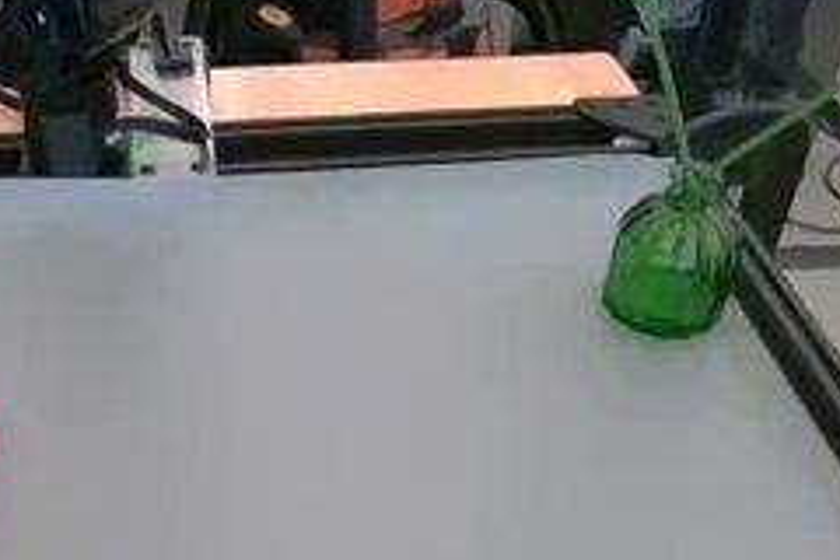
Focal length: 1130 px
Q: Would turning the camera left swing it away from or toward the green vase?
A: away from
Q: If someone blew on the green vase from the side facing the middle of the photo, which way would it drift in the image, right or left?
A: right
